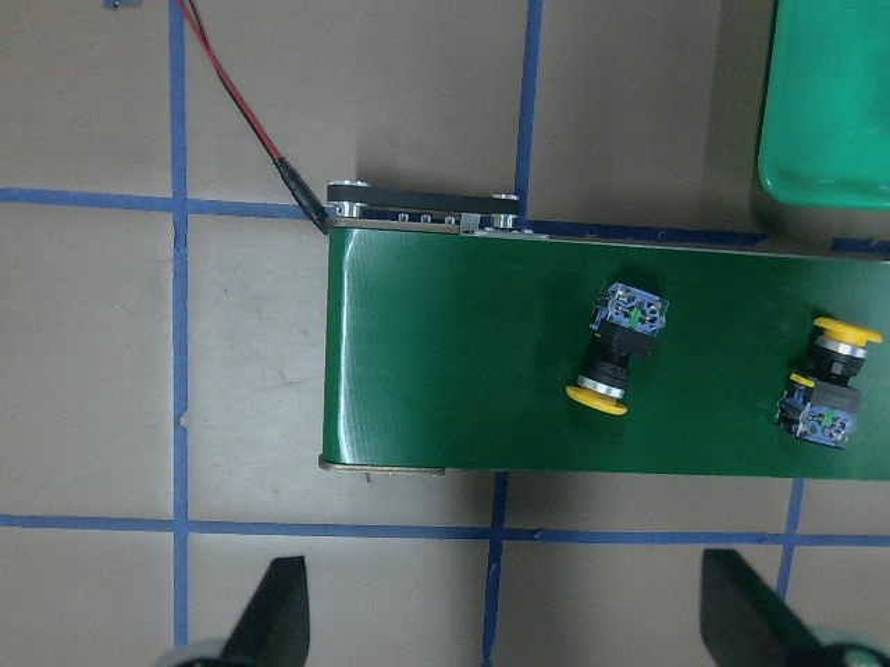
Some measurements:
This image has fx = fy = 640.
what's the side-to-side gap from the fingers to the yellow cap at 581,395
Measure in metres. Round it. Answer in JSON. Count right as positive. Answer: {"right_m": 0.07}
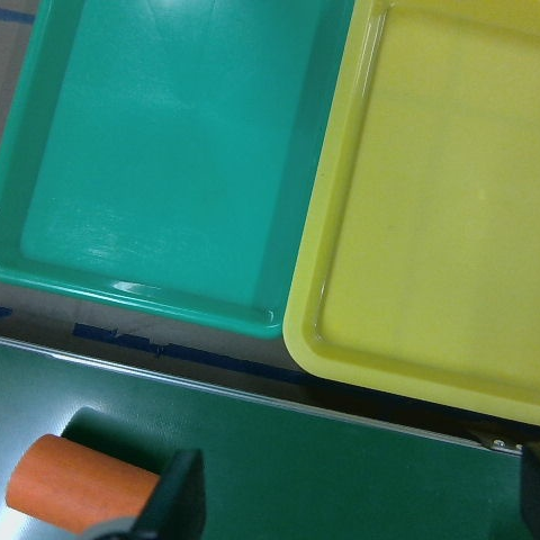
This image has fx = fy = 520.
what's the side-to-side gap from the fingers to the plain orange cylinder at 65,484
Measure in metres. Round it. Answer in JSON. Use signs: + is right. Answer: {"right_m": -0.16}
